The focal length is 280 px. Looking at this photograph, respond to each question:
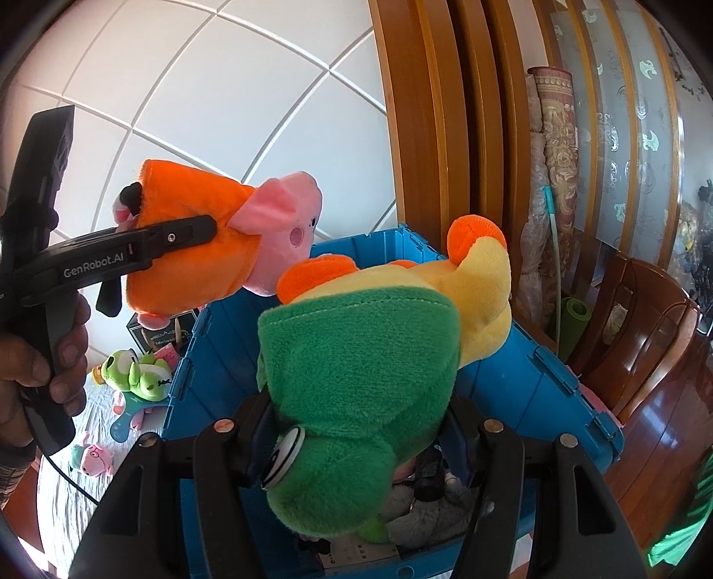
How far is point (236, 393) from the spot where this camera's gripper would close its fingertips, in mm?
325

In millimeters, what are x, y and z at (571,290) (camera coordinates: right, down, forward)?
(1082, -58, 1066)

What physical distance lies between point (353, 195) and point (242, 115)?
41.4 cm

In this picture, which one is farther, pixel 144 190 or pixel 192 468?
pixel 144 190

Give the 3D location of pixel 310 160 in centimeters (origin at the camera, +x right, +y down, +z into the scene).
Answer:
(-12.9, -40.0, 69.3)

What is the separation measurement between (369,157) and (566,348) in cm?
120.6

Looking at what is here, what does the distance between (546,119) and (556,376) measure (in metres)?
1.028

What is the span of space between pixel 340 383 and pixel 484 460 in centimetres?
5.1

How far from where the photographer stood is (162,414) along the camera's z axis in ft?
1.839

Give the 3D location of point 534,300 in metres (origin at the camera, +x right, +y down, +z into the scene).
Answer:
(0.771, -0.005, 1.004)

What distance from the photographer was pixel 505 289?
4.52 inches

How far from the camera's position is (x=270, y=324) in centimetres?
9.4

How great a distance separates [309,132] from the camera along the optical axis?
65.0 cm

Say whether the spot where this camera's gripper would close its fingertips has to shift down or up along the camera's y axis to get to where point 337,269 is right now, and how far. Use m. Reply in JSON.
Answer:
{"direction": "up", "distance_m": 0.051}

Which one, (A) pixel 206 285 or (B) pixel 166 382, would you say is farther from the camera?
(B) pixel 166 382

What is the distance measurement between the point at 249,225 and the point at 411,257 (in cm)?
40.0

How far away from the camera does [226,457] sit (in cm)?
6.3

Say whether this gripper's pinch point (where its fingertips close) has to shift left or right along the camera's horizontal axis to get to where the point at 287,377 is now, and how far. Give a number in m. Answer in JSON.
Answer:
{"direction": "left", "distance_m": 0.025}

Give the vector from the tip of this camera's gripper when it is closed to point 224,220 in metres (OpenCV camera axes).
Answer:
(-0.089, -0.091, 0.033)

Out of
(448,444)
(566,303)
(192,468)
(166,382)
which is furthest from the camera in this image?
(566,303)

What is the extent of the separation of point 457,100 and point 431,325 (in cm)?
76.2

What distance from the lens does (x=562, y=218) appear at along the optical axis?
32.30 inches

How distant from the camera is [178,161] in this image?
1.877ft

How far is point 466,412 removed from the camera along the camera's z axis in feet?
0.285

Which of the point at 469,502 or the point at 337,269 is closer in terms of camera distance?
the point at 337,269

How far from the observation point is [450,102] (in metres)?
0.553

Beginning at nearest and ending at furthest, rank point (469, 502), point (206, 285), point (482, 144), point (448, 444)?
point (448, 444), point (206, 285), point (469, 502), point (482, 144)
